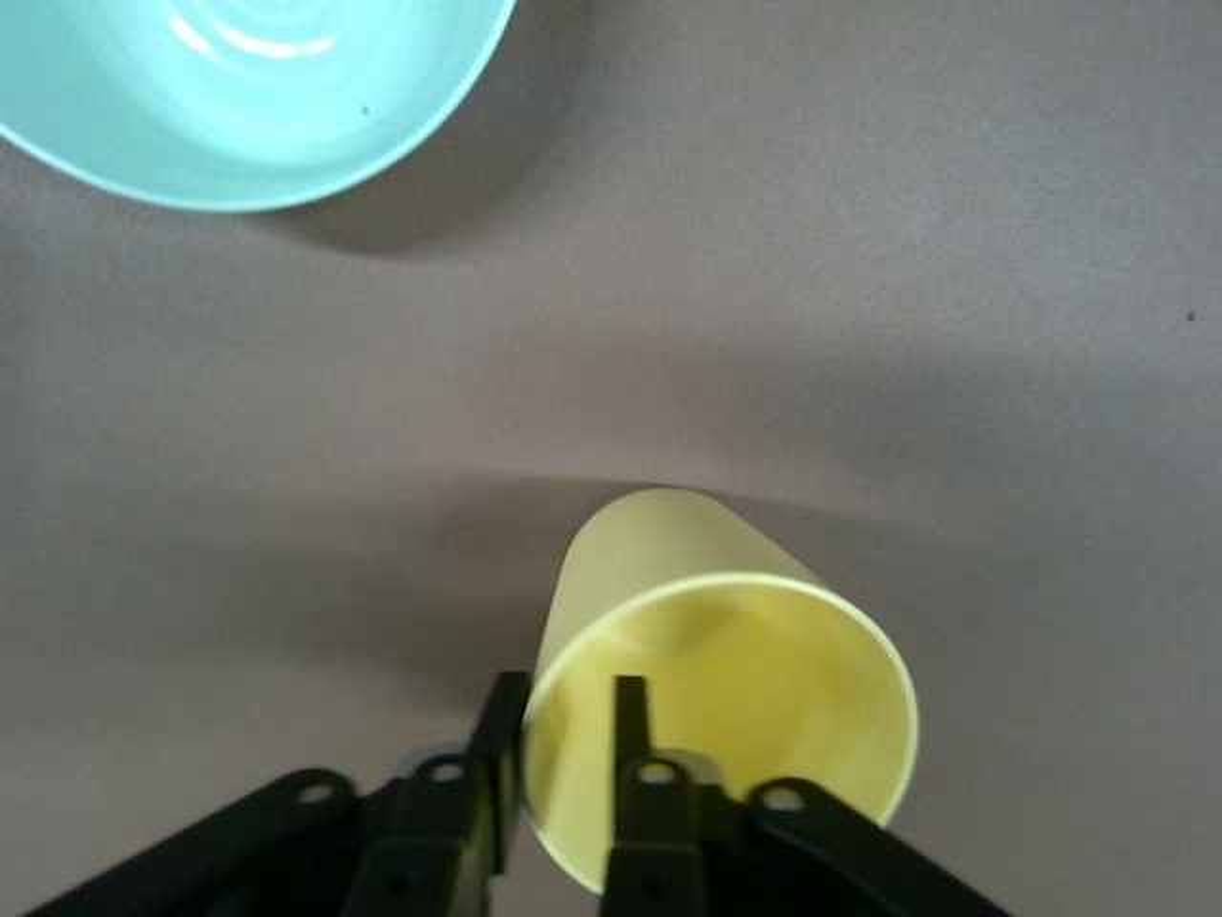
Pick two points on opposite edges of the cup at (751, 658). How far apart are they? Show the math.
Real span ~ 6.6 cm
Opposite edges: (526, 715), (876, 628)
Apparent span = sqrt((876 - 526)**2 + (715 - 628)**2) = 361 px
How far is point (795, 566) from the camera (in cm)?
14.6
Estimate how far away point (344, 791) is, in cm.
11.1
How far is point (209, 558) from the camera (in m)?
0.203
